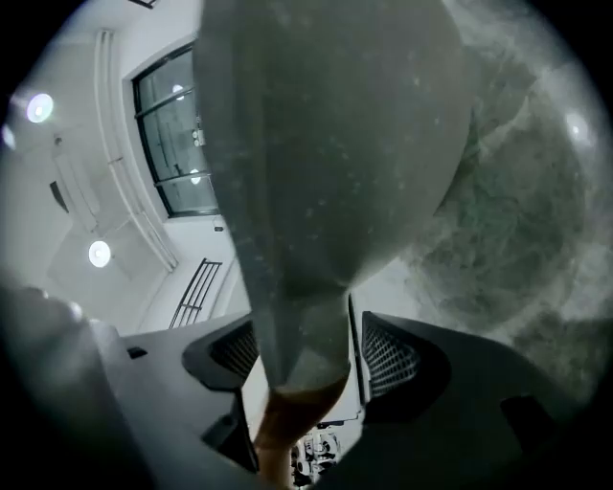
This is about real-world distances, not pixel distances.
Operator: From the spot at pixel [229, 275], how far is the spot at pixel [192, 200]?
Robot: They're about 6.6 ft apart.
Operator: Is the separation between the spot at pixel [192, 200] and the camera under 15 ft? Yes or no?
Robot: yes
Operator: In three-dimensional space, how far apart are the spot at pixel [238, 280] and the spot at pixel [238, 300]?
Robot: It's about 1.8 ft.
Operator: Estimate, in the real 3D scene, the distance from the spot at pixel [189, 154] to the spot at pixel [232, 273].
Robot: Estimated: 9.0 ft.
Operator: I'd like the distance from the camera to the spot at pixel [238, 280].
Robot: Depth: 10.2 ft.
